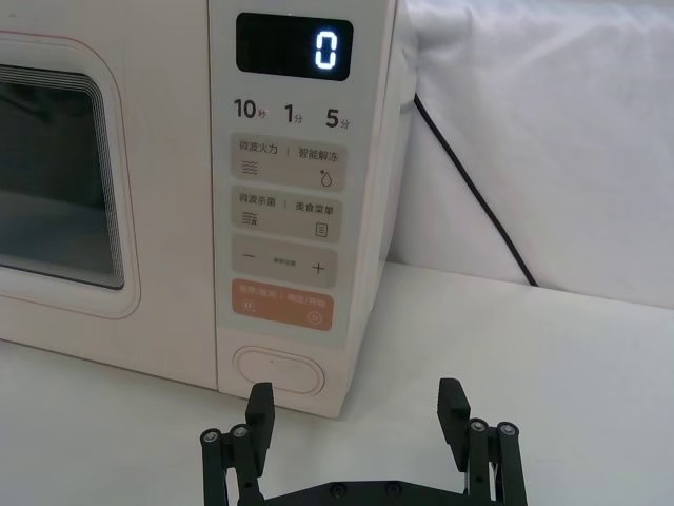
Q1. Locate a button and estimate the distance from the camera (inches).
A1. (x=276, y=371), 9.7 inches

